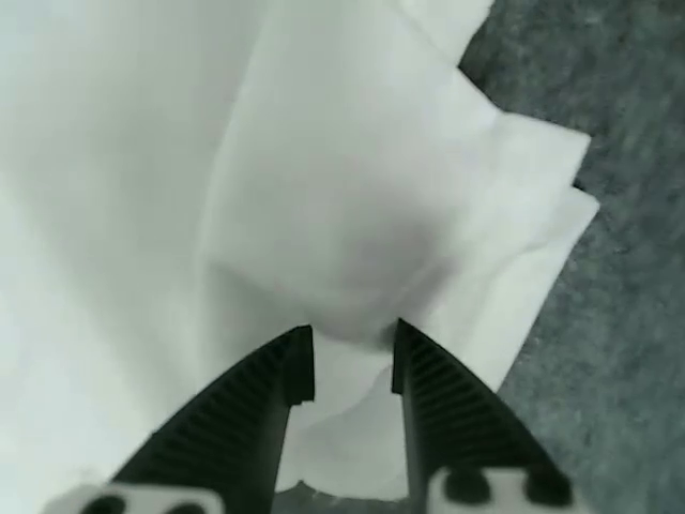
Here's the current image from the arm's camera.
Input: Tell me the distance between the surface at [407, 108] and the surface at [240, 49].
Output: 4.6 centimeters
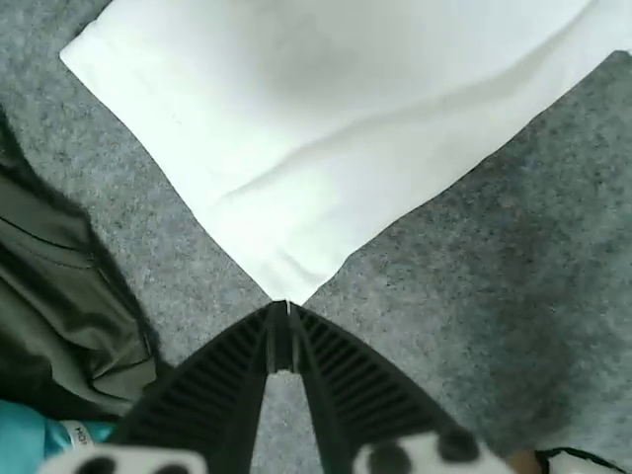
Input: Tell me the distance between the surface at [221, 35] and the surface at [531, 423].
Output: 24.2 centimeters
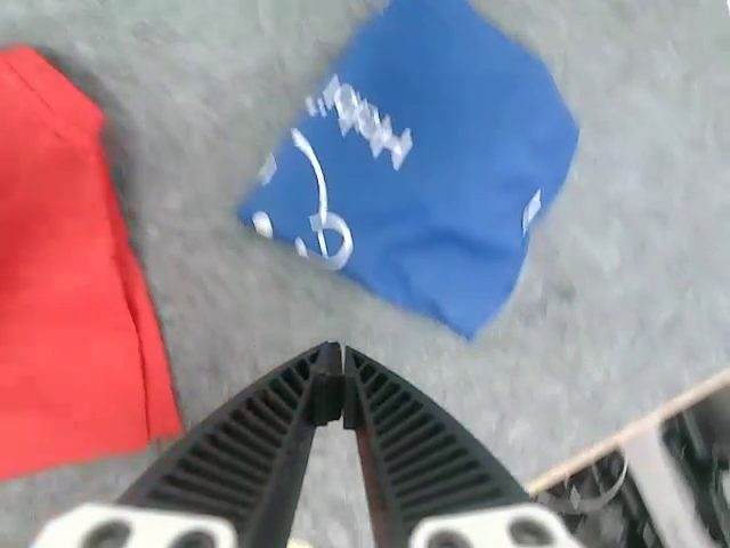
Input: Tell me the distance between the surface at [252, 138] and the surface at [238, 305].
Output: 9.2 centimeters
